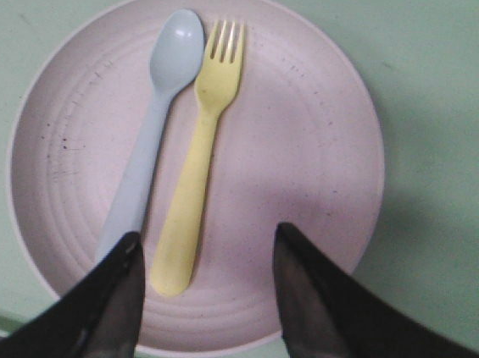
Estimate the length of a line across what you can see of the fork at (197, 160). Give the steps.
True size ≈ 16.8 cm
Edges: (164, 294), (232, 21)
Apparent size = sqrt((232 - 164)^2 + (294 - 21)^2) = 281 px
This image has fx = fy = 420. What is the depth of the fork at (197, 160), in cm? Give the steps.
Distance from the camera = focal length * true size / apparent size = 420 * 16.8 / 281 = 25.1 cm
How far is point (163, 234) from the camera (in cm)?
23.4
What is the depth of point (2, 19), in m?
0.28
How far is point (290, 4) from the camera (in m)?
0.27
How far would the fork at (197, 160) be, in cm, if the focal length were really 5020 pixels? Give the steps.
Distance from the camera = focal length * true size / apparent size = 5020 * 16.8 / 281 = 300.1 cm
